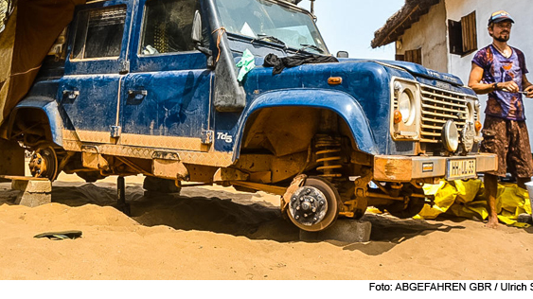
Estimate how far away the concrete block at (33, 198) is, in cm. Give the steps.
Edges: (16, 198), (51, 199)
Physical size ≈ 37.5 cm
Apparent size = √((51 − 16)² + (199 − 198)²) = 35 px
Focal length ≈ 550 px
Depth = focal length × physical size ÷ apparent size = 550 × 37.5 ÷ 35 = 589.3 cm
